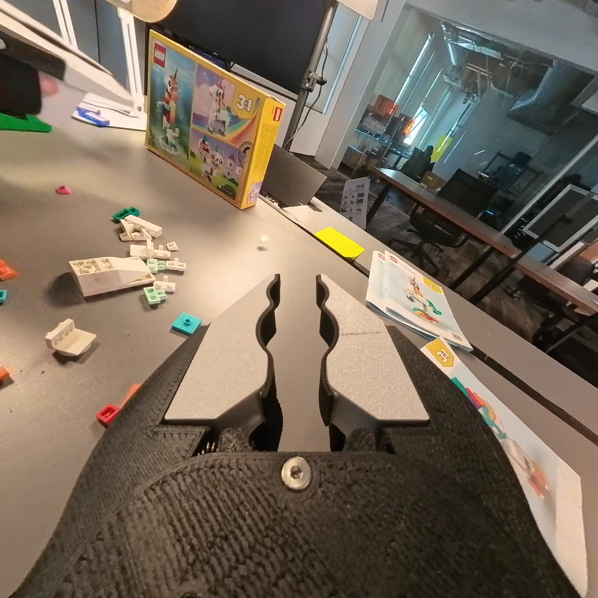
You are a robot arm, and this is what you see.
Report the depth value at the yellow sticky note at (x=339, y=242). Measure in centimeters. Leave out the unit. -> 43.3
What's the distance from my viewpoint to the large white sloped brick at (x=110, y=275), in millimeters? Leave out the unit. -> 185
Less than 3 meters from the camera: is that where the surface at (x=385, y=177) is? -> Yes
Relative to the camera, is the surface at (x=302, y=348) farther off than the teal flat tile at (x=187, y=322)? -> Yes
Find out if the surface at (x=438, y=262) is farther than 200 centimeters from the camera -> Yes
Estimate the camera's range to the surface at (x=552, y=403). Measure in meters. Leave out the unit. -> 0.321
